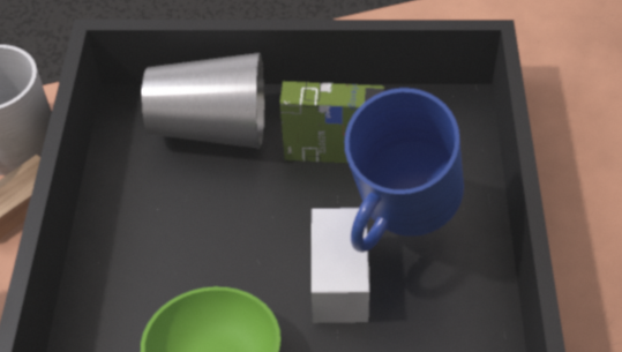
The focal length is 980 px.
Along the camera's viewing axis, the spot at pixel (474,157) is 88.2 cm out.
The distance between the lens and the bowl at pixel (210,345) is 76.3 cm.
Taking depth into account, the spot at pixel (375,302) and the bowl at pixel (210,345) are 13.6 cm apart.
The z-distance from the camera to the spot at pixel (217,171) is 88.1 cm.
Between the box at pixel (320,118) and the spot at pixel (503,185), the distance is 17.4 cm.
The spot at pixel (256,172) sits 87.8 cm from the camera.
